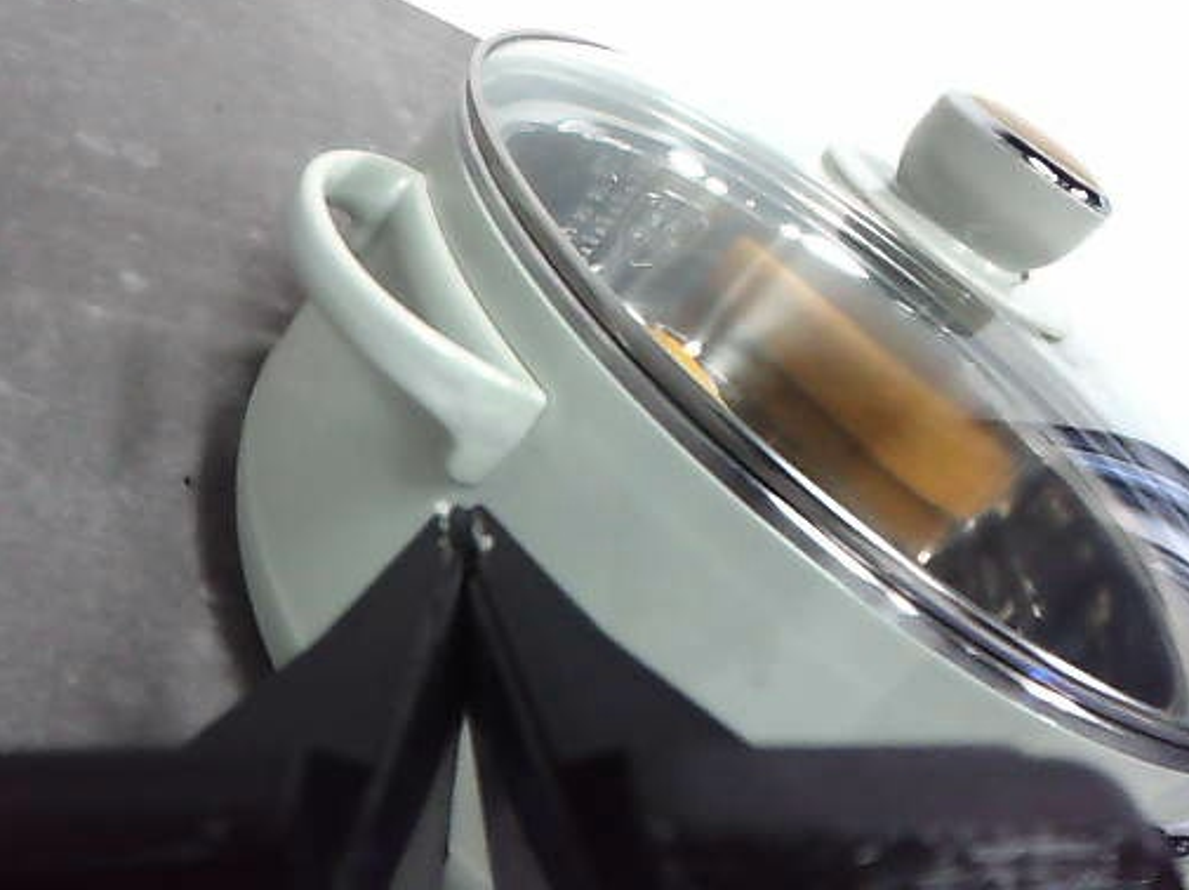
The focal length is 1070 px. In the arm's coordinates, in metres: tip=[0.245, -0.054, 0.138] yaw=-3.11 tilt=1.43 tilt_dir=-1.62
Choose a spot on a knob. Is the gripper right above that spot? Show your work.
Knob: pixel (999, 182)
Spot straight below the gripper: below the picture
Offset right in the picture ≈ 0.099 m
Offset up in the picture ≈ 0.115 m
Picture right, in the arm's axes = (cos(yaw), sin(yaw)) = (cos(-3.11), sin(-3.11)) = (-1.000, -0.032)
Picture up, in the arm's axes = (-sin(yaw), cos(yaw)) = (0.032, -1.000)
Move = offset right × picture right + offset up × picture up = 0.099 × (-1.000, -0.032) + 0.115 × (0.032, -1.000) = (-0.095, -0.118) m
Target = tip + move = (0.245, -0.054) + (-0.095, -0.118) = (0.150, -0.172) m
Distance to move = √((-0.095)² + (-0.118)²) = 0.151 m
Lined up (within 0.02 m)? 0.151 ≥ 0.02, so no
